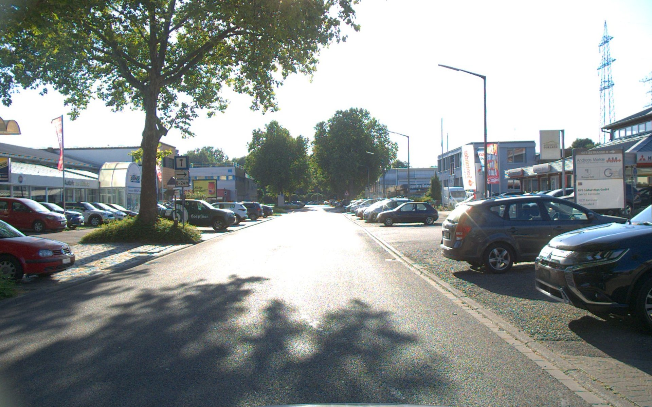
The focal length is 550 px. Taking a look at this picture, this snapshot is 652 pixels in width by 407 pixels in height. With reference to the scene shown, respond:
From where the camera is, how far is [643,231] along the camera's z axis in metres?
6.15

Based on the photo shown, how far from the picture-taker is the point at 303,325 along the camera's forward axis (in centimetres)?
714

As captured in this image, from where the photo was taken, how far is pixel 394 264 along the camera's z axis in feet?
48.3

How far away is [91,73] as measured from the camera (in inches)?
1199

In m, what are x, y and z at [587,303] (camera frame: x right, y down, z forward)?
(2.86, 1.10, 6.11)

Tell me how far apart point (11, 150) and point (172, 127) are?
37.7 metres

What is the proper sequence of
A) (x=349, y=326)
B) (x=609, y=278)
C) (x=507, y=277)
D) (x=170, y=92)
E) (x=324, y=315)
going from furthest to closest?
(x=170, y=92) > (x=507, y=277) > (x=324, y=315) > (x=349, y=326) > (x=609, y=278)

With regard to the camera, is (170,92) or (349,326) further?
(170,92)

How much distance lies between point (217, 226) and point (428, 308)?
26264 mm

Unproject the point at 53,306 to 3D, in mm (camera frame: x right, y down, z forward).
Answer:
(-4599, 1681, 9067)

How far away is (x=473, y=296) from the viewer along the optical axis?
30.2ft

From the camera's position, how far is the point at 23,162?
4738 cm

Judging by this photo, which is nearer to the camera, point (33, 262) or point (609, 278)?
point (609, 278)

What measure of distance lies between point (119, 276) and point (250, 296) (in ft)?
17.9

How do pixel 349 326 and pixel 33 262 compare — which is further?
pixel 33 262

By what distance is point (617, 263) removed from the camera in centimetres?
605

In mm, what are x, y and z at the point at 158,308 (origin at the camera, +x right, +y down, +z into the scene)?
(-2660, 1590, 8445)

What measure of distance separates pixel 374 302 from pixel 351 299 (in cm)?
42

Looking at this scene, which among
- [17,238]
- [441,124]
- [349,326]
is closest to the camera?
[349,326]

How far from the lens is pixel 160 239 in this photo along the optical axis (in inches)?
894

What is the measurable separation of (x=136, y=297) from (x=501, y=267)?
7145 millimetres

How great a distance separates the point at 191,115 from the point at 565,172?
28748 mm

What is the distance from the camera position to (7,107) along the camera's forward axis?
59.5 feet
